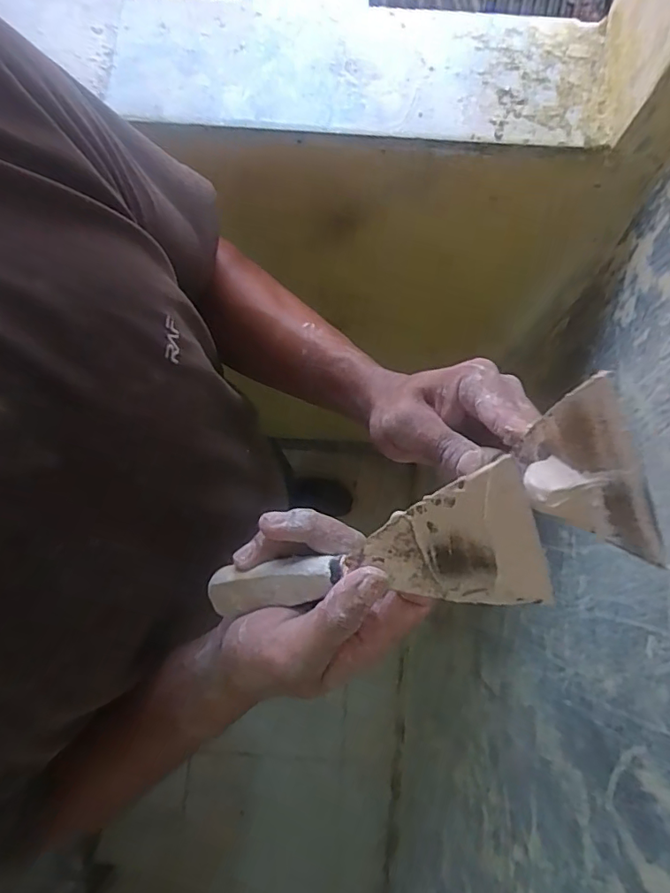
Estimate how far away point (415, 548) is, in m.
0.251
